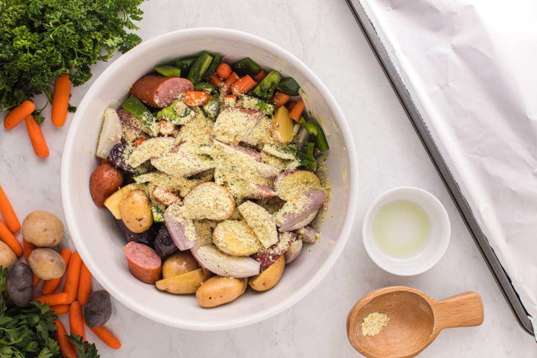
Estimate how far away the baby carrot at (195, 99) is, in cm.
86.9
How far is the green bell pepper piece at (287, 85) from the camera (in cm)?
87.2
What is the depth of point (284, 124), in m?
0.88
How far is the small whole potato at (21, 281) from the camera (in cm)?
92.1
